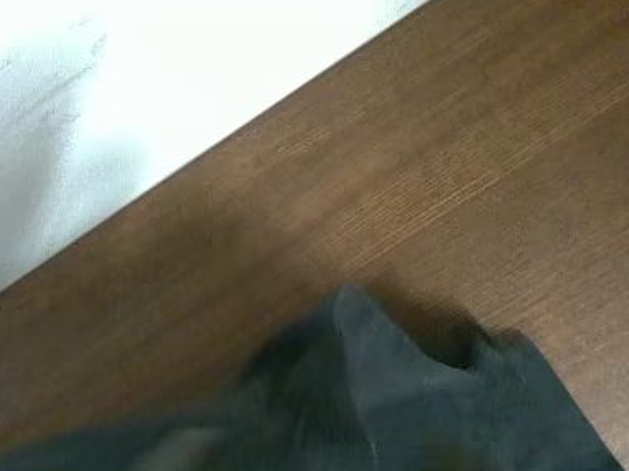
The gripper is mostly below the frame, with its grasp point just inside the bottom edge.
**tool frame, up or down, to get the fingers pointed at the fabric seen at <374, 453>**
You'd move down.

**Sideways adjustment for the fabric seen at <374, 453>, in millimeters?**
I'd say 37 millimeters right.

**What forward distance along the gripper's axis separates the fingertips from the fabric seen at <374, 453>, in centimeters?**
18.2 centimeters ahead.

